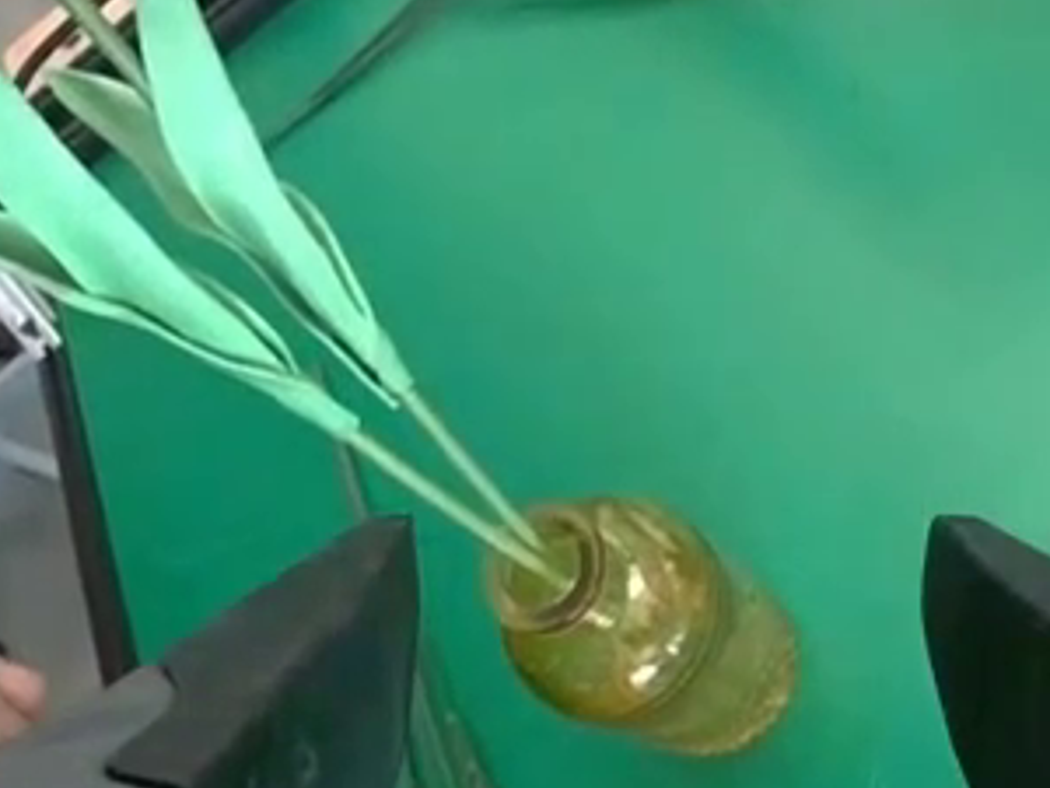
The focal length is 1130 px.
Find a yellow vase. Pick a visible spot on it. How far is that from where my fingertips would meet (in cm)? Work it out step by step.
Where the fingertips would meet: pixel (682, 570), depth ~ 10.9 cm
Yellow vase: pixel (652, 646), depth ~ 29.5 cm
Ahead = object depth - fingertip depth = 29.5 - 10.9 = 18.6 cm
Right of the fingertips ~ 1.0 cm
Down from the fingertips ~ 5.2 cm
Distance = sqrt(ahead**2 + right**2 + down**2) = sqrt(18.6**2 + 1.0**2 + 5.2**2) = 19.3 cm
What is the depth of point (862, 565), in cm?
37.7
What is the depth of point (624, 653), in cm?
29.4
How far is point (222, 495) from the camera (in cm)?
52.3
